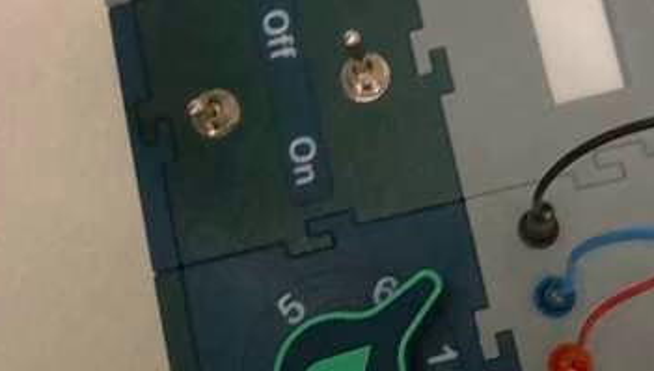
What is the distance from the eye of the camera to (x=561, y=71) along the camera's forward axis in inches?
10.46

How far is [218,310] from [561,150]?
0.419ft

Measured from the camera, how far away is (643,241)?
0.812 feet

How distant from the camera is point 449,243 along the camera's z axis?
261mm

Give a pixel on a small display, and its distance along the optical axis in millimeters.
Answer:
(572,28), 268 millimeters

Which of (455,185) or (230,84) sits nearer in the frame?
(455,185)

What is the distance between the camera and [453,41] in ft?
0.90

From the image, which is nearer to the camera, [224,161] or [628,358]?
[628,358]

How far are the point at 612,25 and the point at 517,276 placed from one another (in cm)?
9.2

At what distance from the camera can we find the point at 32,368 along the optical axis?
0.38 metres

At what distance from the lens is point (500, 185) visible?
0.858 ft

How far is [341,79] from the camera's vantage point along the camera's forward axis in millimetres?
281

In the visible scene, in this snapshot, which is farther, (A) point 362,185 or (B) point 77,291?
(B) point 77,291

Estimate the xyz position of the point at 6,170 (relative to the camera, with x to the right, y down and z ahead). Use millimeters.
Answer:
(-149, -6, 400)

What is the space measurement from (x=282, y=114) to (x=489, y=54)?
74mm

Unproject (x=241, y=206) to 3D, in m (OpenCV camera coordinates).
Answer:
(-0.028, 0.008, 0.279)

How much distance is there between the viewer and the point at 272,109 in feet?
0.93

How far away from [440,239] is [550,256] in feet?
0.12
